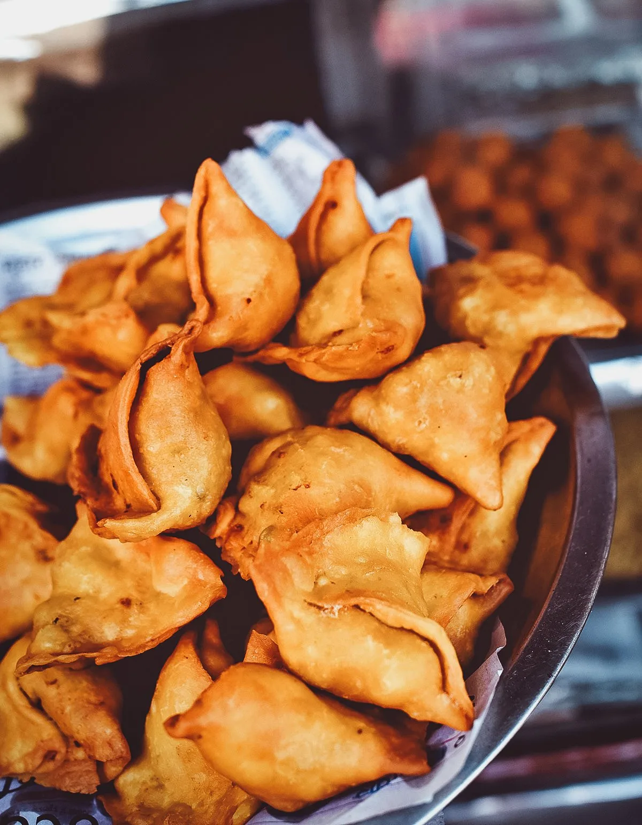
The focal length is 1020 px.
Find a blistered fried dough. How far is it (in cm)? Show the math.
Pixel: (292, 739)
Endpoints: (169, 719), (426, 769)
Span in pixels = sqrt((426 - 169)^2 + (769 - 719)^2) = 262 px
Physical span: about 9.0 cm
Distance from the camera = focal length * physical span / span in pixels = 1020 * 9.0 / 262 = 35.0 cm
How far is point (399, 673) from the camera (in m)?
0.354
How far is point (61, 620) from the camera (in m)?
0.387
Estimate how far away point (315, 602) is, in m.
0.354
